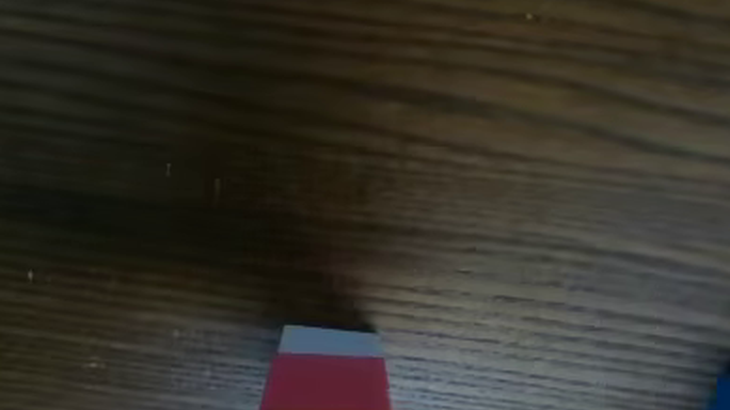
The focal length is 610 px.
Looking through the camera, pixel 285,224 is about 16.0 cm away.
The range from the camera to pixel 303,298 is 16.3 cm.
Taking depth into account, pixel 303,298 and pixel 143,113 are 6.3 cm apart.
The depth of pixel 241,113 is 15.6 cm.
Going straight from pixel 651,85 to pixel 595,179 covers 2.7 cm.
The distance between the lens and pixel 143,113 is 15.4 cm.
